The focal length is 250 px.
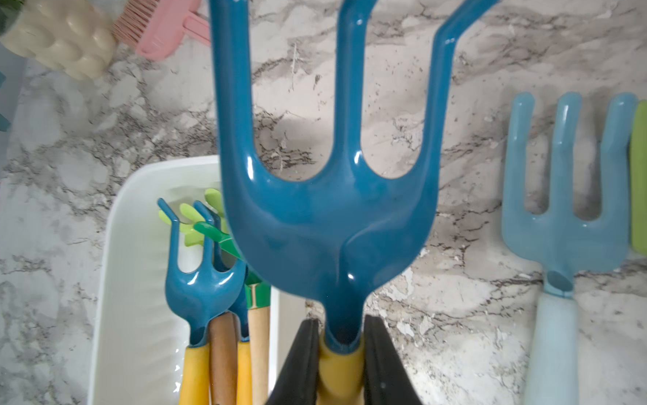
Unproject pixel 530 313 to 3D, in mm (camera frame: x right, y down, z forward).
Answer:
(136, 68, 157)

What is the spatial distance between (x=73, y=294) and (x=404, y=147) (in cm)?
41.3

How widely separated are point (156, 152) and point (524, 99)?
35.0 cm

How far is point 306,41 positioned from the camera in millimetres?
232

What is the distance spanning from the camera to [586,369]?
14.5 centimetres

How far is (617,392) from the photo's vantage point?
5.49 inches

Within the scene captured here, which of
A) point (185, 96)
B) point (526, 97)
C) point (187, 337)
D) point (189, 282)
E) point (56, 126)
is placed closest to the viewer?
point (526, 97)

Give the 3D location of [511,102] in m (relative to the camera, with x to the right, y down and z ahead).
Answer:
(0.136, -0.067, 0.169)

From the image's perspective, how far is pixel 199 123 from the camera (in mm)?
268

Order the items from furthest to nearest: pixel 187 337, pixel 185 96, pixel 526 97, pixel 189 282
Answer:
pixel 185 96, pixel 187 337, pixel 189 282, pixel 526 97

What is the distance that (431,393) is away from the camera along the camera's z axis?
173 mm

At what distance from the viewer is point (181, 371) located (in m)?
0.248

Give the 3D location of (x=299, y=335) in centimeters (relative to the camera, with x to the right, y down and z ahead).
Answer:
(-0.8, 4.2, 8.5)

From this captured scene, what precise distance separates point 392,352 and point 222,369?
18.2 centimetres

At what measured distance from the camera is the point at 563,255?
14.5 cm

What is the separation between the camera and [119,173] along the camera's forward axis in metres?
0.305

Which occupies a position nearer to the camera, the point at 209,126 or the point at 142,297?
the point at 142,297

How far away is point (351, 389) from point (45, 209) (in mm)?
476

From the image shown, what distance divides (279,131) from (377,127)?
9.2 centimetres

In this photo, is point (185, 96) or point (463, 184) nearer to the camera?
point (463, 184)

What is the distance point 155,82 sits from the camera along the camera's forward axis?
0.979 ft

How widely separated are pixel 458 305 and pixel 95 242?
15.49 inches

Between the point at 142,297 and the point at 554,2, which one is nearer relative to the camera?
the point at 554,2
